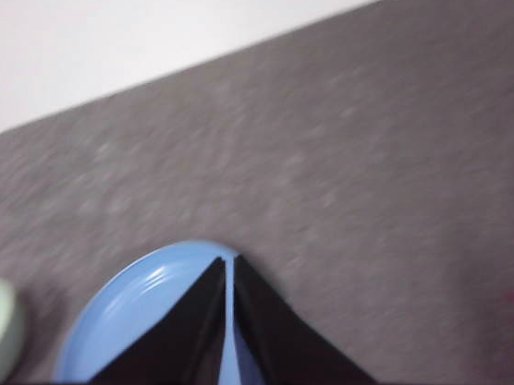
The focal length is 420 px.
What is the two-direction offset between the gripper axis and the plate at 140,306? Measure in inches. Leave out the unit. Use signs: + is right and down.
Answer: -3.3, 7.8
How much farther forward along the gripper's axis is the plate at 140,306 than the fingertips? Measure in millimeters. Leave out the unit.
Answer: 226
